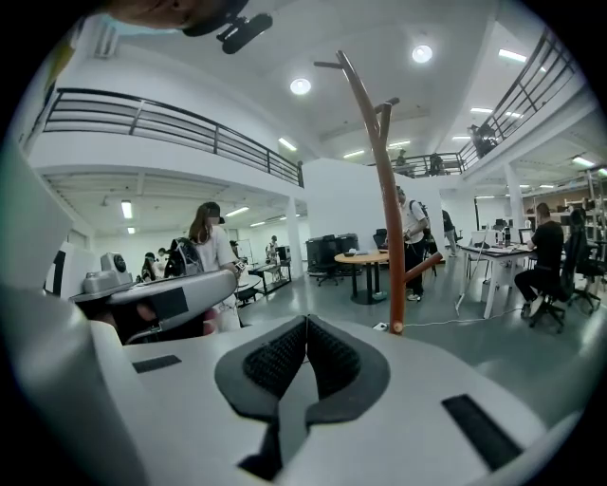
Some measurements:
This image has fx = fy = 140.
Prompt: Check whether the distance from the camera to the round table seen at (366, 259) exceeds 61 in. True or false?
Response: True

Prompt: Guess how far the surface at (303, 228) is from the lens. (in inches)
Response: 255.0 in

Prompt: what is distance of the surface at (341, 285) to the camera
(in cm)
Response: 327.9 cm

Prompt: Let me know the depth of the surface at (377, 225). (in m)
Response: 4.060 m

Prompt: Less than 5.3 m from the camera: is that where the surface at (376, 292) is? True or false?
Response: True

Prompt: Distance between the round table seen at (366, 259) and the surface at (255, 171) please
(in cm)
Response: 304.4 cm

